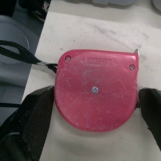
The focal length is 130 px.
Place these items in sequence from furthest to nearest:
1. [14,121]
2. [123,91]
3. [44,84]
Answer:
[44,84] > [123,91] > [14,121]

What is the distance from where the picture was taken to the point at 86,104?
0.085m

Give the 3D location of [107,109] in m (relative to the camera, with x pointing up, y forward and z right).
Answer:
(-0.018, 0.083, 0.017)

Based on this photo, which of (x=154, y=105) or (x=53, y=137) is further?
(x=53, y=137)

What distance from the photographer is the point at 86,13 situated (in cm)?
11.8

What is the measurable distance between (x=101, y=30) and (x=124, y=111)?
0.072 meters

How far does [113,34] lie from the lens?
0.371 ft

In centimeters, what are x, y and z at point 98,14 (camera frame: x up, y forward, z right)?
(6.0, 11.7, 1.6)

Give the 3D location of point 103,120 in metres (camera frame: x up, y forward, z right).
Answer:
(-0.026, 0.083, 0.015)

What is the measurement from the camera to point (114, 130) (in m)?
0.098

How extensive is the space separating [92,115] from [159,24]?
0.099m

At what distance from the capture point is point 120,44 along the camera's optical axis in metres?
0.111

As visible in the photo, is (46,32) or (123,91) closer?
(123,91)

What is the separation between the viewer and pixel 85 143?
0.098 m

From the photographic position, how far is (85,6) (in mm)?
119

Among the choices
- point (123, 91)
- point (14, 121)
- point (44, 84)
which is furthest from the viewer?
point (44, 84)

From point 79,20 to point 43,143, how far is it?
0.101 m

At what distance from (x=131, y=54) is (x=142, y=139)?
0.207 ft

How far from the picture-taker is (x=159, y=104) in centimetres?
6.7

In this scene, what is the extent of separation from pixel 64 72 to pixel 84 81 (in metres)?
0.015

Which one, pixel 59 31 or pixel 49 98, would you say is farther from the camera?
pixel 59 31

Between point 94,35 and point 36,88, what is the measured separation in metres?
0.066

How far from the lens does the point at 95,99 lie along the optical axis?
0.084m
